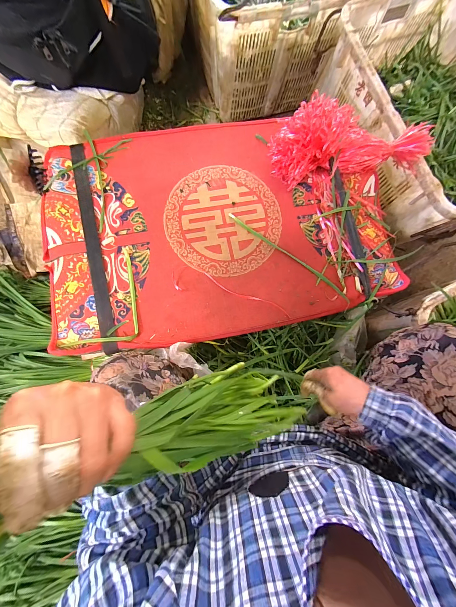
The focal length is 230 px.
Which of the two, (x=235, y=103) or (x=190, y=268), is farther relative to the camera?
(x=235, y=103)

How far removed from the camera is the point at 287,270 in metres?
0.52

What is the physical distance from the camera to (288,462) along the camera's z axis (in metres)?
0.33

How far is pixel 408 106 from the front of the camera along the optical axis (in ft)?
2.40

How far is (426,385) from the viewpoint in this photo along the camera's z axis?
1.180ft

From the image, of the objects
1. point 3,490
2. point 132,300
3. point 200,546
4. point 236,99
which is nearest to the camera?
point 3,490

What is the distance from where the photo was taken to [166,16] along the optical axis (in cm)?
75.0

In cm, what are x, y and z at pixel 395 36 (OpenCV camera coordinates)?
(55.7, -88.7, 77.1)

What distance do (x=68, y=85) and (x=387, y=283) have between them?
94.1 cm

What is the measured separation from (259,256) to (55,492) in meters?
0.47

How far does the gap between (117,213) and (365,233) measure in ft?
1.86

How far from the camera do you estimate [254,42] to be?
685 mm

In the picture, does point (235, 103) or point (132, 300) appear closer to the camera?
point (132, 300)

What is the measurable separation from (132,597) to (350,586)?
0.542 feet

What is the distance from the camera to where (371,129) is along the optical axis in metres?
0.67

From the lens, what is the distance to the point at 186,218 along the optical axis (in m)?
0.52

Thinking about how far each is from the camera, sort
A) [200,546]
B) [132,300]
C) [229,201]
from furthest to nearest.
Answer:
[229,201], [132,300], [200,546]

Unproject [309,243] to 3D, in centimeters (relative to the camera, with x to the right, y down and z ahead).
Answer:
(18.8, -14.0, 53.7)

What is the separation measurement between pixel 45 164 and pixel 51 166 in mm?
21

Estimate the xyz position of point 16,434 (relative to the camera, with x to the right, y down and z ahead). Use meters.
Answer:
(-0.113, 0.070, 0.124)

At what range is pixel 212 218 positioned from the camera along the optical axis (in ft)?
1.71

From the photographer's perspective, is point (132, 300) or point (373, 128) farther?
point (373, 128)

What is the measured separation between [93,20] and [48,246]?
0.56 metres
